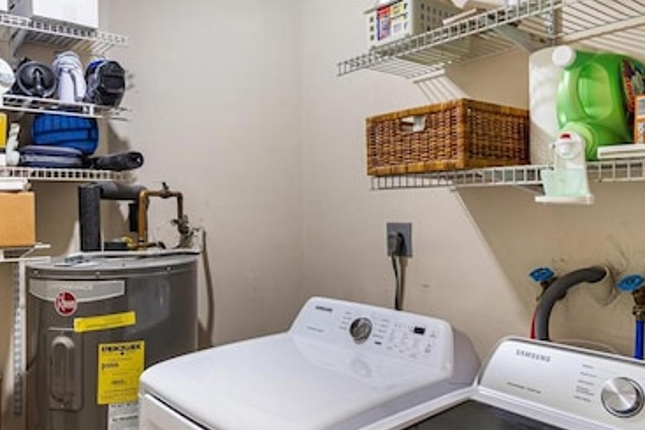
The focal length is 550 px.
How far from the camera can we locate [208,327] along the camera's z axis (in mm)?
2403

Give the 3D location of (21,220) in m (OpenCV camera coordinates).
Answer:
(-1.03, 0.02, 1.90)

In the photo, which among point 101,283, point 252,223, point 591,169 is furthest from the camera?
point 252,223

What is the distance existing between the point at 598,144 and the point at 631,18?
17.1 inches

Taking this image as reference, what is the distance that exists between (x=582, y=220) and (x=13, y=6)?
2.08 metres

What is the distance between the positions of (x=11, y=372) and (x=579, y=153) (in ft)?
7.08

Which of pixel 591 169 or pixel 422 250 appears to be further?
pixel 422 250

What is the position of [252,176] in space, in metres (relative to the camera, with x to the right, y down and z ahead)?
(-0.31, -0.17, 2.45)

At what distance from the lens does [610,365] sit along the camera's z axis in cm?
115

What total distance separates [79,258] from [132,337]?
1.27 feet

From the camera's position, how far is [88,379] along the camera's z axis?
1721 millimetres

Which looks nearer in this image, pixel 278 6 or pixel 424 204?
pixel 424 204

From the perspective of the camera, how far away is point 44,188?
87.5 inches

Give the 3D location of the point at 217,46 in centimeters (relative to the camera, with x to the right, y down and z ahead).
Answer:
(-47, -75, 244)

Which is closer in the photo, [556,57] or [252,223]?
[556,57]

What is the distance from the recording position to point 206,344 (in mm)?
2394

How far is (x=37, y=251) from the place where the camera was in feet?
7.28

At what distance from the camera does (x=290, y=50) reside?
8.09ft

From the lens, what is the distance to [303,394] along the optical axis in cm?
124

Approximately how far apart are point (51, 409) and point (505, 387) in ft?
4.57

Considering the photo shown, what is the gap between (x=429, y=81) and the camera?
73.9 inches

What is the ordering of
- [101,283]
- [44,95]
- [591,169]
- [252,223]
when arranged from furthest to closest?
1. [252,223]
2. [44,95]
3. [101,283]
4. [591,169]

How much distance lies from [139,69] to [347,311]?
145 cm
